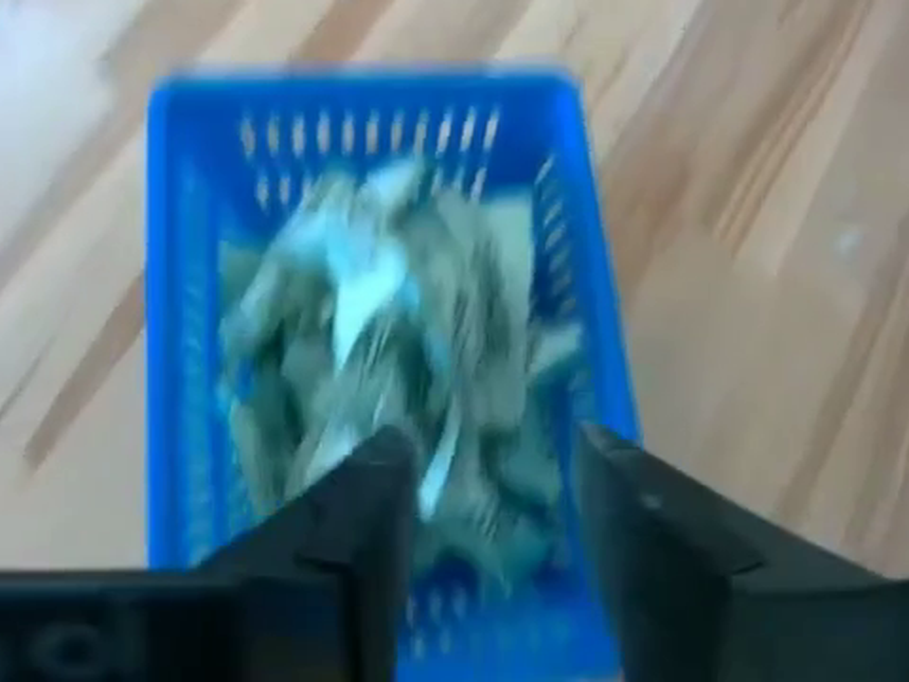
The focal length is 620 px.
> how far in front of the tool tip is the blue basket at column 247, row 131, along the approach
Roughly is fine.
Roughly 0.08 m
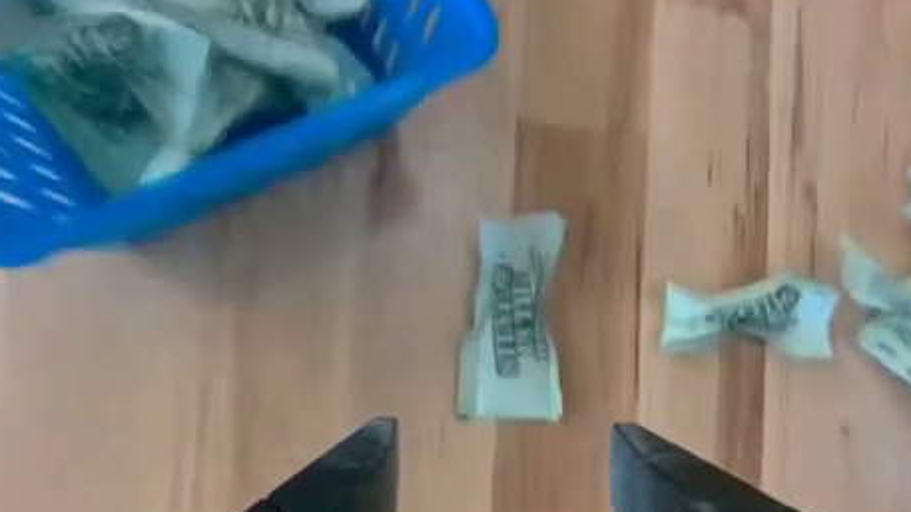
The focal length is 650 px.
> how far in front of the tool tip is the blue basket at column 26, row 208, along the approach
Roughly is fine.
Roughly 0.04 m
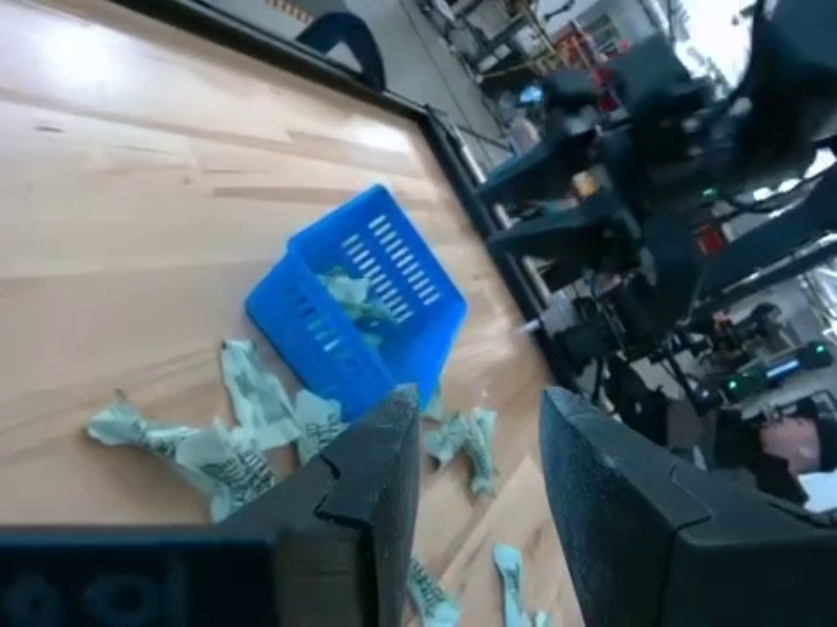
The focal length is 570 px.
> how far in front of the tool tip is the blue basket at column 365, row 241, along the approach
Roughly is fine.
Roughly 0.32 m
